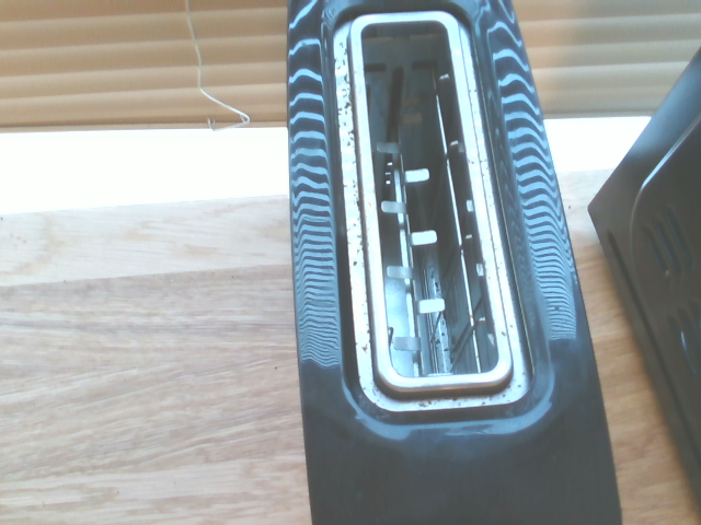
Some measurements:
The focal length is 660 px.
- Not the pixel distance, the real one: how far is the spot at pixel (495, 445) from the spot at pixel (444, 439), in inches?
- 0.6 inches
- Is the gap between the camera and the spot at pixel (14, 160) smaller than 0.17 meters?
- no
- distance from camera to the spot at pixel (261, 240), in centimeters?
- 37.4 centimeters
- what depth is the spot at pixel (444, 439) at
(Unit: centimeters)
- 18.2 centimeters
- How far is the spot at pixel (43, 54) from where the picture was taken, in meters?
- 0.370 meters
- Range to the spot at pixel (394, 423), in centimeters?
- 18.4 centimeters
